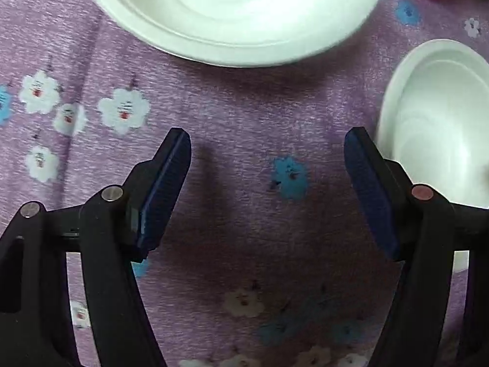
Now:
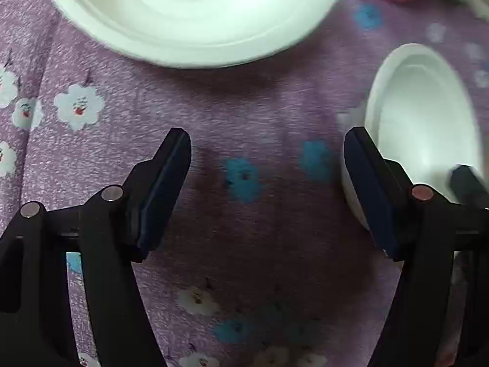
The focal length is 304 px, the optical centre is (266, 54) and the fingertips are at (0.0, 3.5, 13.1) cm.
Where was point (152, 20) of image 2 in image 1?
[195, 22]
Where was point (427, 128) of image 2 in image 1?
[465, 123]
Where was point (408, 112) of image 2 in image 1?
[442, 108]
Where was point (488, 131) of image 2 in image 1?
out of view
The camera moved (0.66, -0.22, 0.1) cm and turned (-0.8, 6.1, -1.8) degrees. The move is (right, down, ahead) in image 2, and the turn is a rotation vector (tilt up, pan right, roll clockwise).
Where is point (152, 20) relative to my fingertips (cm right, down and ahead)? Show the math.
Same point in image 1: (195, 22)
Lens distortion: too large to triangulate
Estimated depth ~ 14.8 cm
Right of the camera ~ -5.9 cm
Down from the camera ~ -1.8 cm
Offset = (right, down, depth) - fingertips = (-5.9, -1.8, 14.8) - (0.0, 3.5, 13.1) = (-5.9, -5.3, 1.7) cm
Would the fingertips close on that exact spot? no
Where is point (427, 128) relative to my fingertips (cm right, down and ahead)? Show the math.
Same point in image 1: (465, 123)
Lens distortion: too large to triangulate
Estimated depth ~ 18.1 cm
Right of the camera ~ 10.9 cm
Down from the camera ~ 5.0 cm
Offset = (right, down, depth) - fingertips = (10.9, 5.0, 18.1) - (0.0, 3.5, 13.1) = (10.9, 1.5, 5.0) cm
Would the fingertips close on that exact spot? no
